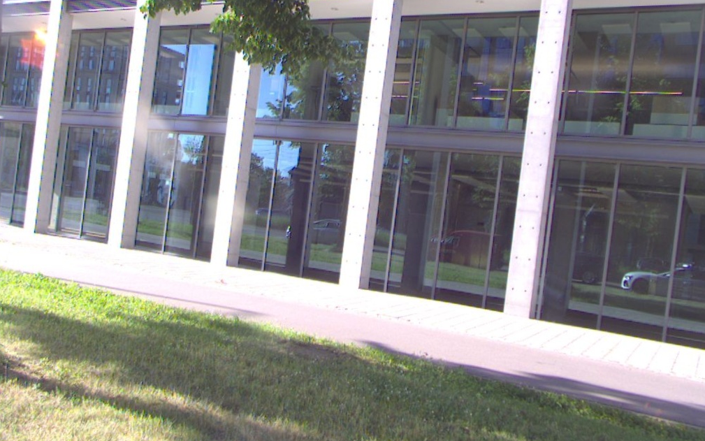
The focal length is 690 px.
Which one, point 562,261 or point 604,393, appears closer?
point 604,393

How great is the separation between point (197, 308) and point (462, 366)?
4218mm

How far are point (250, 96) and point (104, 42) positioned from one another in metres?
8.18

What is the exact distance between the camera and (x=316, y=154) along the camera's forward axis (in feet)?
60.6

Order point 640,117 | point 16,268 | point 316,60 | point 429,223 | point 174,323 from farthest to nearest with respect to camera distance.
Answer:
1. point 640,117
2. point 429,223
3. point 16,268
4. point 174,323
5. point 316,60

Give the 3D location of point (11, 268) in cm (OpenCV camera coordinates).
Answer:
(-637, 86, 1248)

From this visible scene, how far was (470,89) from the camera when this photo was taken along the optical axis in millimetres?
16709

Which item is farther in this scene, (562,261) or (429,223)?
(429,223)

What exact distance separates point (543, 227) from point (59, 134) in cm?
1503

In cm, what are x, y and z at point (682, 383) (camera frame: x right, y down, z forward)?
(428, 204, 929)

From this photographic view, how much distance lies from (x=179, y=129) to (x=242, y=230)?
4.77 m

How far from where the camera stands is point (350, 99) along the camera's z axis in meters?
33.3

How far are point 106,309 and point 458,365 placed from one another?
4.65 metres

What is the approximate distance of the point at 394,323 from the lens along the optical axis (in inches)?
447

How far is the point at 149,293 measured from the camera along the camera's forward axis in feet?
37.8

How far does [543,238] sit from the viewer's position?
51.3 ft

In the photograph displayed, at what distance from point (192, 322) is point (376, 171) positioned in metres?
7.32

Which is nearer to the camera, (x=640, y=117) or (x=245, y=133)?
(x=245, y=133)

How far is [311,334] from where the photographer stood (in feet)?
31.0

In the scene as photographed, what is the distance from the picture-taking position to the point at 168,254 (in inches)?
816

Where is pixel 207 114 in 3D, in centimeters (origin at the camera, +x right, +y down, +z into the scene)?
(-474, -333, 2222)

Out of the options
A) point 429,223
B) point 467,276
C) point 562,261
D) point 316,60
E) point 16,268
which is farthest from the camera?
point 467,276

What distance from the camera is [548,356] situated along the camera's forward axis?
393 inches
